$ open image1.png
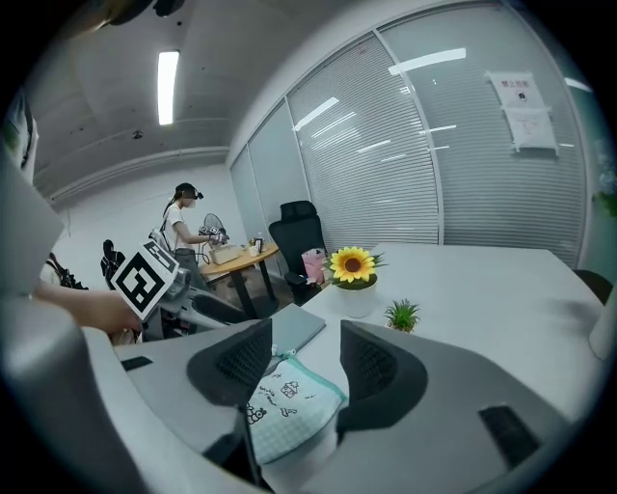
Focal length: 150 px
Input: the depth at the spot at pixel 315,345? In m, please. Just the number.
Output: 0.29
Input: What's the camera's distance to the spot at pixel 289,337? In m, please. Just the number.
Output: 0.31
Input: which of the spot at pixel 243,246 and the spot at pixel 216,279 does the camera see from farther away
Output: spot at pixel 216,279
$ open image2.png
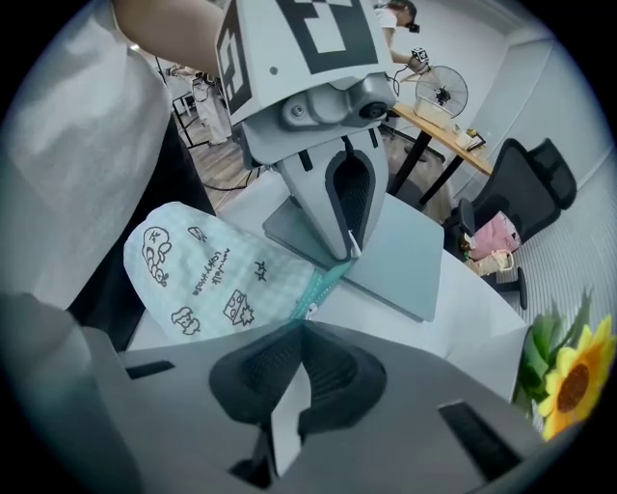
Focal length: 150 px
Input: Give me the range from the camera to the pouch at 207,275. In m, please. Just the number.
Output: 0.10
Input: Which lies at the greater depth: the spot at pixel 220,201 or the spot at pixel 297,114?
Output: spot at pixel 220,201
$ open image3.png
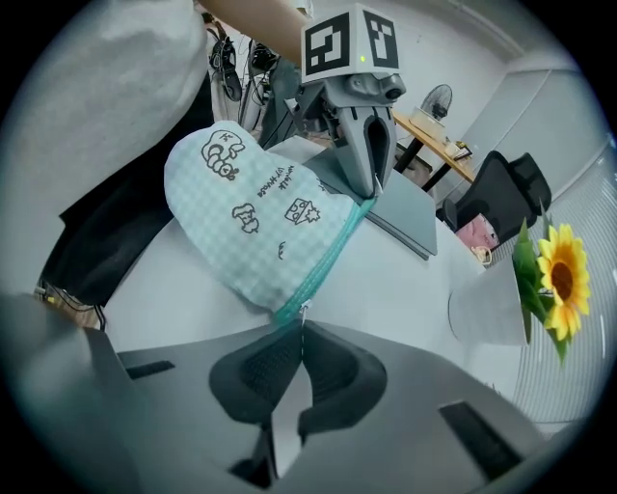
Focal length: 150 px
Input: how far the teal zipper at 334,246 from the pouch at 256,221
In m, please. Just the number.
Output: 0.06
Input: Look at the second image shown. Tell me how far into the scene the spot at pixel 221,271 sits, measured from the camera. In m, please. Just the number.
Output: 0.10
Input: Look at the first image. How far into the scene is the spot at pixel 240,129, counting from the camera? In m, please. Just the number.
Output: 1.91
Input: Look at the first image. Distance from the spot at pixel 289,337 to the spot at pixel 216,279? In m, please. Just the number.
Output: 3.21
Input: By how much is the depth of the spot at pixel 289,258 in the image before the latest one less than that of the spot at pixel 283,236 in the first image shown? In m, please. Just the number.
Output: 1.06
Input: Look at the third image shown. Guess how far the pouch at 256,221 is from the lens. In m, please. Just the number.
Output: 0.10
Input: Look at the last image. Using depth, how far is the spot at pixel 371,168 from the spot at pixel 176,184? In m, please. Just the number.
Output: 0.19
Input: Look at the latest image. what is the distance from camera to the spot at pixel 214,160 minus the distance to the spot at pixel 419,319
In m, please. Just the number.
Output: -0.04
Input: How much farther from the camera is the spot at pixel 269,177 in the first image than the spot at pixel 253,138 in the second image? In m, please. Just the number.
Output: 1.73
